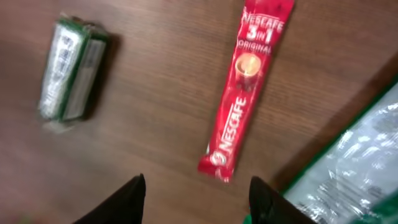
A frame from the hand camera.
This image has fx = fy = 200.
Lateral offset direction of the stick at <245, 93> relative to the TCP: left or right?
Right

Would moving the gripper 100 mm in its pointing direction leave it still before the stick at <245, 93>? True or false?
False

